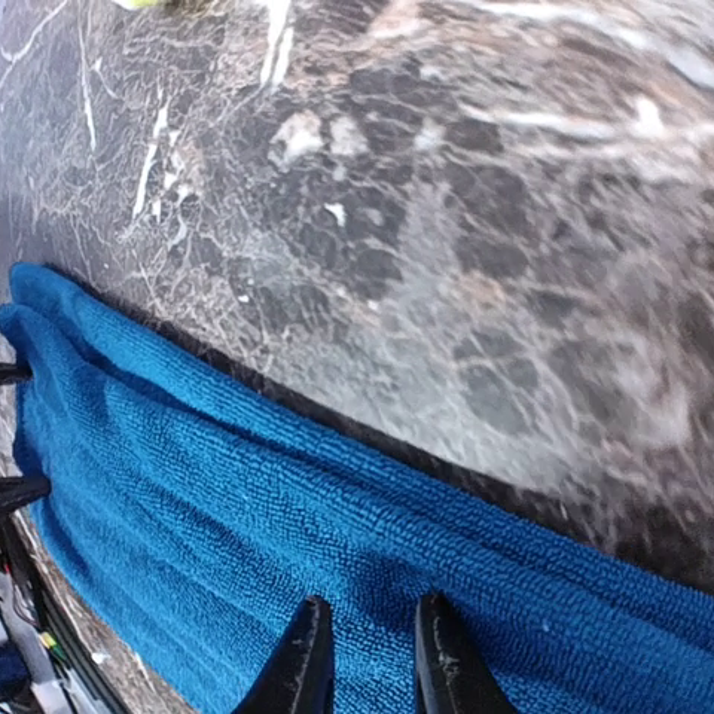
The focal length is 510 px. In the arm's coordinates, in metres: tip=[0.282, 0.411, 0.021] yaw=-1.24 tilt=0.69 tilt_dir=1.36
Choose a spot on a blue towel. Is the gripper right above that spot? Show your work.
Blue towel: at (210, 507)
Going straight down, the gripper lands at: (386, 607)
Offset right in the image ≈ -0.059 m
Offset up in the image ≈ 0.007 m
Image right, in the arm's axes = (cos(yaw), sin(yaw)) = (cos(-1.24), sin(-1.24)) = (0.325, -0.946)
Image up, in the arm's axes = (-sin(yaw), cos(yaw)) = (0.946, 0.325)
Move = offset right × image right + offset up × image up = -0.059 × (0.325, -0.946) + 0.007 × (0.946, 0.325) = (-0.013, 0.058) m
New position = tip + move = (0.282, 0.411) + (-0.013, 0.058) = (0.269, 0.469) m
Distance to move = √((-0.013)² + 0.058²) = 0.059 m
Lined up (within 0.02 m)? 0.059 ≥ 0.02, so no
